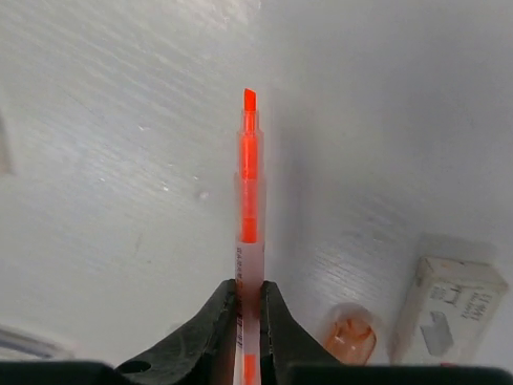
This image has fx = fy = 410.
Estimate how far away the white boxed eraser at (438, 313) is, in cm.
15.8
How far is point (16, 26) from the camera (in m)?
0.139
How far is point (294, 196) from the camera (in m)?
0.162
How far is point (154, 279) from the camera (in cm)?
18.3
